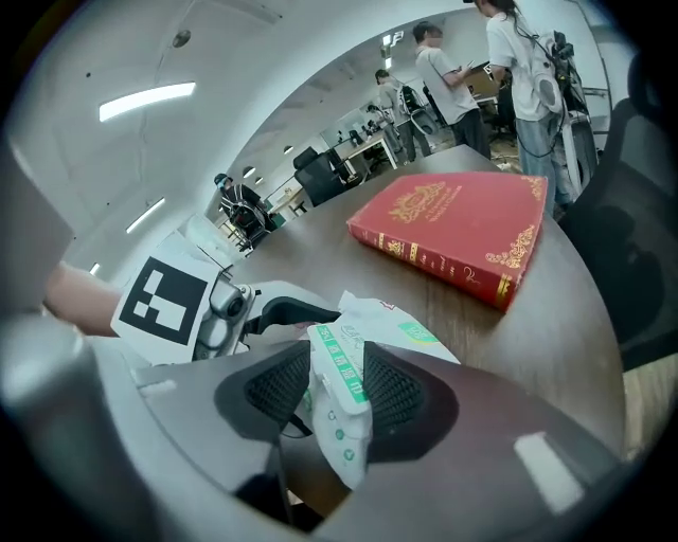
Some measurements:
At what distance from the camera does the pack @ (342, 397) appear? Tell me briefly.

10.0 cm or so.

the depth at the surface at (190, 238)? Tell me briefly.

Roughly 381.0 cm.

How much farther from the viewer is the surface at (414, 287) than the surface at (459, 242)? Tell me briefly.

Around 5.2 cm, I think.

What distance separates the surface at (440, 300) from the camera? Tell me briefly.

It's roughly 15.7 cm from the lens.

